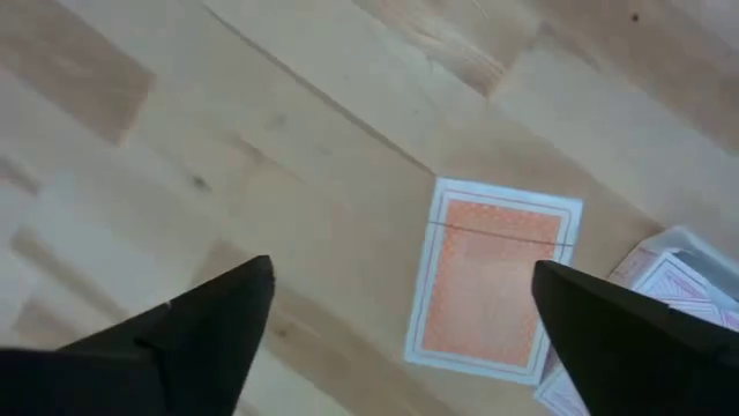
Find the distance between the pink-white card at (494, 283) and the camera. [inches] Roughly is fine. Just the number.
8
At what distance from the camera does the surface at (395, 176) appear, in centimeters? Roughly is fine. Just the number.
19
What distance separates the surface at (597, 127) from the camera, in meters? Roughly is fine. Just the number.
0.18
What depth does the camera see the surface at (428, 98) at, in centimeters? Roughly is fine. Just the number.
19
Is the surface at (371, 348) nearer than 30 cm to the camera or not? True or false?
True.
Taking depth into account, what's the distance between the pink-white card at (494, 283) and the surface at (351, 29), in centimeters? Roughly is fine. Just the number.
15
